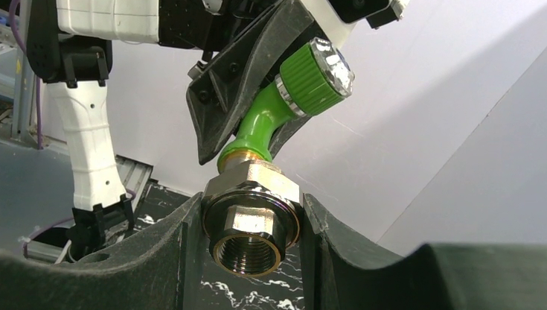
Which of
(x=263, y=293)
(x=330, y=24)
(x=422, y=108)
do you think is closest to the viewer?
(x=330, y=24)

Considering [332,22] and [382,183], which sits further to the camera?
[382,183]

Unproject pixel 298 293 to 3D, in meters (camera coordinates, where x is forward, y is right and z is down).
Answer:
(0.737, 0.058, 0.319)

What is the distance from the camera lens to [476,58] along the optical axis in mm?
758

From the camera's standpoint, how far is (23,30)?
492 millimetres

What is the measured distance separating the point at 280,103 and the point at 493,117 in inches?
32.99

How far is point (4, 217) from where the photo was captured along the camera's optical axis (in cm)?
56.7

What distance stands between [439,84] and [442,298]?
0.863 m

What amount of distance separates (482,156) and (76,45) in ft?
2.922

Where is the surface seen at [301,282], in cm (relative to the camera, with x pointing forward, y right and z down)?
(77.0, 6.6, 30.8)

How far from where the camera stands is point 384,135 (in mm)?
851

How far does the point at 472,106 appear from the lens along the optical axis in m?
0.823

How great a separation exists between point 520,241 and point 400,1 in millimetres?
680

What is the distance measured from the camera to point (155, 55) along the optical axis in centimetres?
70.7

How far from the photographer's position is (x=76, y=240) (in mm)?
510

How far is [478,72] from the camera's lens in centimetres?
77.5

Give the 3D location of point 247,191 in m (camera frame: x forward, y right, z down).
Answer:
(0.119, -0.010, 0.014)

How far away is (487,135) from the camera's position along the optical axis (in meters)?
0.817

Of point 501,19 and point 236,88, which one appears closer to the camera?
point 236,88

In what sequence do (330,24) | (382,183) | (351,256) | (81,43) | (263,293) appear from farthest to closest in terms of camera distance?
(382,183), (263,293), (81,43), (330,24), (351,256)

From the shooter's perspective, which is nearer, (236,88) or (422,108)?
(236,88)

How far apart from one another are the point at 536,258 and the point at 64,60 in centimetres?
51.7

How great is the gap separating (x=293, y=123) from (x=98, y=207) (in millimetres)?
404
